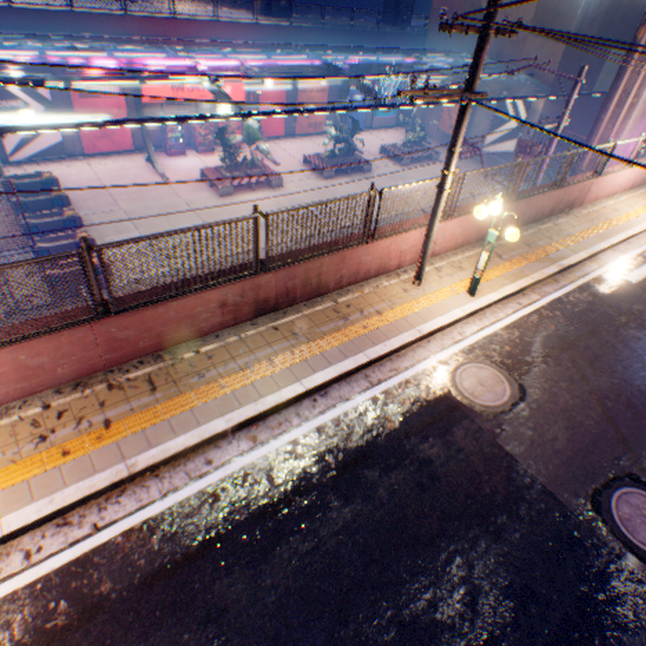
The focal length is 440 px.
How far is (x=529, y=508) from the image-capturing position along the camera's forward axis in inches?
252

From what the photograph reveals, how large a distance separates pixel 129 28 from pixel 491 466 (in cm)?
2805

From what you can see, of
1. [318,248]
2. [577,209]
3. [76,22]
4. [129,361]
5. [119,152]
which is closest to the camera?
[129,361]

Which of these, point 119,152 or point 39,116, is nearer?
point 39,116

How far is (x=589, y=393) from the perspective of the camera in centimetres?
824

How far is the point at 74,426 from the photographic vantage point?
672cm

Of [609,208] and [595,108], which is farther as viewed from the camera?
[595,108]

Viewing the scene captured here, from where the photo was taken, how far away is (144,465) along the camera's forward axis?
20.8 feet

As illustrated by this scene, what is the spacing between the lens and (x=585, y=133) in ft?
112

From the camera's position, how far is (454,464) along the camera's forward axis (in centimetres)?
688

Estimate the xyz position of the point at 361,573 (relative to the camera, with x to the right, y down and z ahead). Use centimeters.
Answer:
(52, 315, 563)

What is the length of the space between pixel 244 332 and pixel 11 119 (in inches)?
926

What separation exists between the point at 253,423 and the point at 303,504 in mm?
1535

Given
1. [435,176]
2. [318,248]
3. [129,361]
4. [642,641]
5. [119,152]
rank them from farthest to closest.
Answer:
[435,176], [119,152], [318,248], [129,361], [642,641]

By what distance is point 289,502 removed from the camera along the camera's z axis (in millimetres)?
6270

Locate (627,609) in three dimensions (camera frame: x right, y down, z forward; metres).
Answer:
(3.97, 3.72, 5.43)

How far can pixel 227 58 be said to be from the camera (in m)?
21.2

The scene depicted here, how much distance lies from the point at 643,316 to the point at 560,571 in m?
7.63

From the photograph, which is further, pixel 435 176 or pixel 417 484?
pixel 435 176

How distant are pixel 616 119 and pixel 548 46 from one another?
1421cm

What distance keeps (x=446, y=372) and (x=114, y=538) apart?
19.0ft

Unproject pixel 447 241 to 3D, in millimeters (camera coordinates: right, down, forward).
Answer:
(3226, -2088, 10967)

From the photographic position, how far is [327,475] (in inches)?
260
